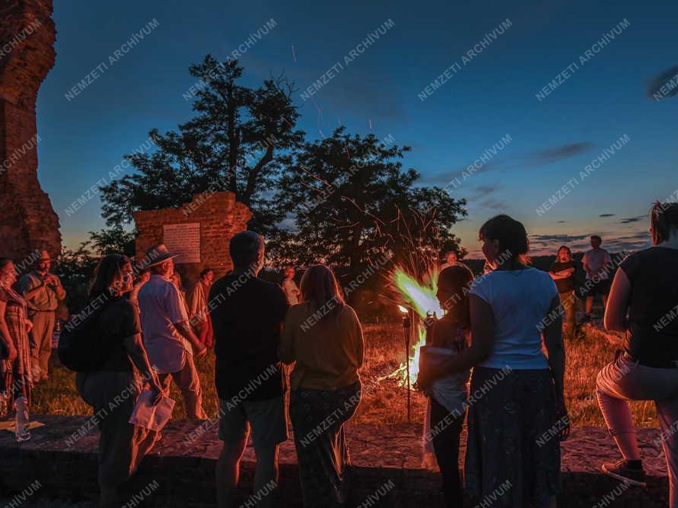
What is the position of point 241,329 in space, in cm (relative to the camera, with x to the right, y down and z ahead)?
(-62, 48, 296)

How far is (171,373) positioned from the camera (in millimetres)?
4570

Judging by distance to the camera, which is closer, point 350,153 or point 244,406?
point 244,406

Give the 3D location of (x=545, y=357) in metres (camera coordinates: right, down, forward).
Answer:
(1.11, 0.55, 2.56)

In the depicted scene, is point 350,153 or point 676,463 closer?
point 676,463

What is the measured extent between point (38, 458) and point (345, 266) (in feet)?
71.1

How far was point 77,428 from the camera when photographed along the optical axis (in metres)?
4.03

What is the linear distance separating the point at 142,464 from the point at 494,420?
8.44 feet

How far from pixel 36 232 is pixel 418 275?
921 centimetres

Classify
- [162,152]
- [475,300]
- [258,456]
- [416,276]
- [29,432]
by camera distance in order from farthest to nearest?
[162,152] > [416,276] > [29,432] > [258,456] > [475,300]

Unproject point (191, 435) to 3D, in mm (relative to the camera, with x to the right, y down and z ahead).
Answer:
(-1198, 1475, 3797)

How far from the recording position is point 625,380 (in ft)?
8.84

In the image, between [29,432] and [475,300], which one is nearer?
[475,300]

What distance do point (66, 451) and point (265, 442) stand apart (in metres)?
1.76

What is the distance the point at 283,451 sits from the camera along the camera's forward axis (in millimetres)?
3478

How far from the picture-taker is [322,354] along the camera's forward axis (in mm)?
2922

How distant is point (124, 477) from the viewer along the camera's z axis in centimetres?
313

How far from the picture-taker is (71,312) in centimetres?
1738

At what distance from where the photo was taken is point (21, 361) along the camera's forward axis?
5350mm

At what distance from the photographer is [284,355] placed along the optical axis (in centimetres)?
297

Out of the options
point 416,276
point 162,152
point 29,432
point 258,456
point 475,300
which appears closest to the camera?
point 475,300

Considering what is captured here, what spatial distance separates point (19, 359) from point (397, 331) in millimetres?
8401

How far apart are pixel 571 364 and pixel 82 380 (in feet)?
23.8
